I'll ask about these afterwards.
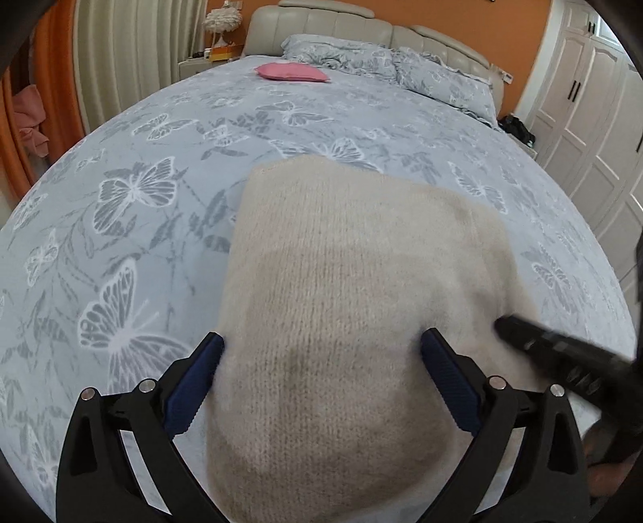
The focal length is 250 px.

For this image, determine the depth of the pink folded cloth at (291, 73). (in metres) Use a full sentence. The pink folded cloth at (291, 73) is at a depth of 0.623 m.
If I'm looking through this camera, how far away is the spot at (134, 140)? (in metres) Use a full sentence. The spot at (134, 140) lies at roughly 0.287 m from the camera.
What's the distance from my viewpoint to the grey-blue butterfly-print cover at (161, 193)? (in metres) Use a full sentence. The camera is separated from the grey-blue butterfly-print cover at (161, 193) by 0.219 m.
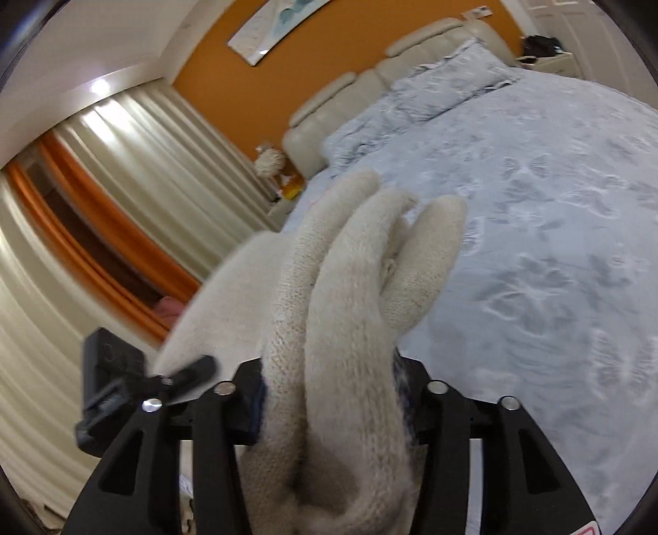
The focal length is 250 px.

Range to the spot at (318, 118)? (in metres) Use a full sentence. Seen from the camera, the spot at (318, 118) lies at a depth of 1.549 m.
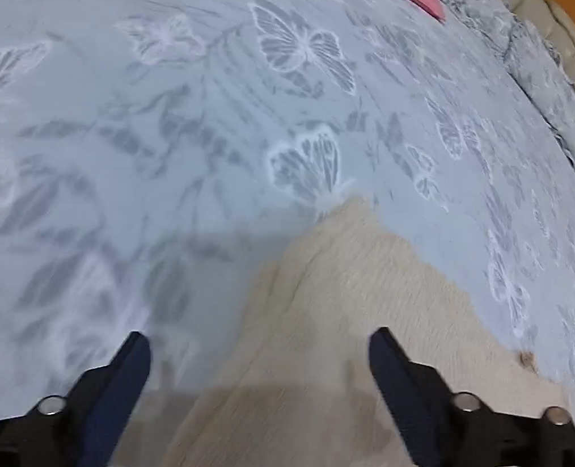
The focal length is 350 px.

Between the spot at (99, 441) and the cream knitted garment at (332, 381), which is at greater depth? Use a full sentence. Comparing how far the spot at (99, 441) and the cream knitted garment at (332, 381) are from the camera, the farther is the cream knitted garment at (332, 381).
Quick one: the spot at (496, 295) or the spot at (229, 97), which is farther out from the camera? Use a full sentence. Seen from the camera, of the spot at (229, 97) and the spot at (496, 295) the further one is the spot at (496, 295).
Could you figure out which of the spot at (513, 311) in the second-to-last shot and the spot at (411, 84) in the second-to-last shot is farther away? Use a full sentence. Given the spot at (513, 311) in the second-to-last shot and the spot at (411, 84) in the second-to-last shot, the farther one from the lens is the spot at (411, 84) in the second-to-last shot.
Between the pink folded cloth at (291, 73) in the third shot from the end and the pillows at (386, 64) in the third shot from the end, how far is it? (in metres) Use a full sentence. The distance separating the pillows at (386, 64) in the third shot from the end and the pink folded cloth at (291, 73) in the third shot from the end is roughly 0.672 m.
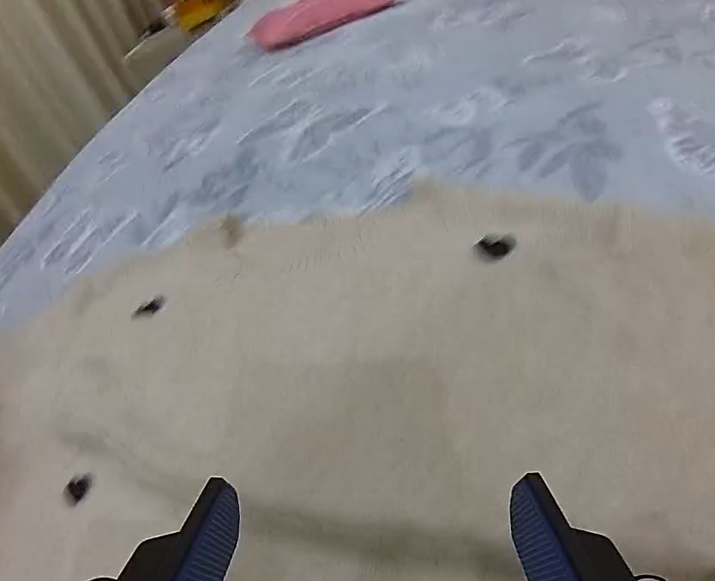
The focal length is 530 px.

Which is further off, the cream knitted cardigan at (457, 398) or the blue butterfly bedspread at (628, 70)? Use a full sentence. Given the cream knitted cardigan at (457, 398) and the blue butterfly bedspread at (628, 70), the farther one from the lens is the blue butterfly bedspread.
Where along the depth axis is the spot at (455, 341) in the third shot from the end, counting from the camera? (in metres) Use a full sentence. Seen from the camera, the spot at (455, 341) in the third shot from the end lies at a depth of 0.303 m.
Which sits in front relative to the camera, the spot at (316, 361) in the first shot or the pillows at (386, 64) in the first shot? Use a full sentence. Of the spot at (316, 361) in the first shot and the pillows at (386, 64) in the first shot, the shallower in depth is the spot at (316, 361) in the first shot.
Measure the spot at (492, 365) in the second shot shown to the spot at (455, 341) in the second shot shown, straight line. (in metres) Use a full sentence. Between the spot at (492, 365) in the second shot shown and the spot at (455, 341) in the second shot shown, the distance is 0.067 m.
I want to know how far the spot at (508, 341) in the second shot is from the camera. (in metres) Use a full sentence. The range from the camera to the spot at (508, 341) in the second shot is 0.245 m.
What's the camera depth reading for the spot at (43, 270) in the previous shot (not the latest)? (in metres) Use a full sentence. The distance between the lens and the spot at (43, 270) in the previous shot (not the latest) is 0.129 m.
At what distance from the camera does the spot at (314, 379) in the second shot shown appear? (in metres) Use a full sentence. Along the camera's viewing axis, the spot at (314, 379) in the second shot shown is 0.081 m out.
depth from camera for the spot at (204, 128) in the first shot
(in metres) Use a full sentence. Relative to the camera, the spot at (204, 128) in the first shot sits at a depth of 0.328 m.
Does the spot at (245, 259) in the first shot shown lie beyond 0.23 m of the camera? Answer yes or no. no
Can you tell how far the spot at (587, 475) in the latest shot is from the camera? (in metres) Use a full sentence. The spot at (587, 475) in the latest shot sits 0.171 m from the camera.
